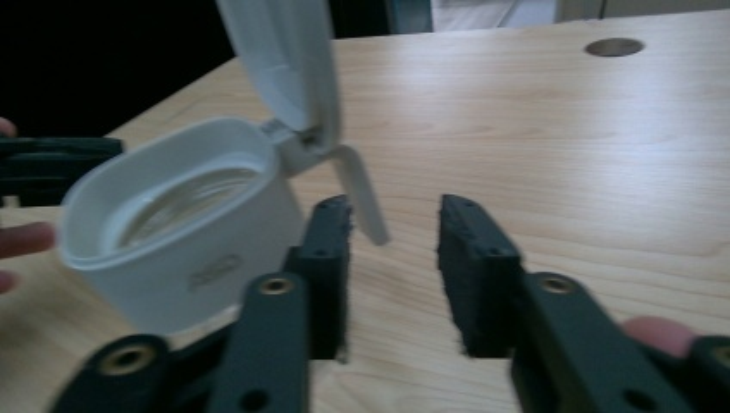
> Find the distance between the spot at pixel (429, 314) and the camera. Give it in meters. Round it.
0.18 m
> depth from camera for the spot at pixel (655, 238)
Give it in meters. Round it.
0.19 m
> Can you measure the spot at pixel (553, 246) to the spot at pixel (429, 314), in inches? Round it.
3 in
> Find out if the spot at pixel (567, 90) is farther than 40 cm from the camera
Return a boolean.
false
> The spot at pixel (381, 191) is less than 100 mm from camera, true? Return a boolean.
false
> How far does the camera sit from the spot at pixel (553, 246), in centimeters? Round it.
20 cm
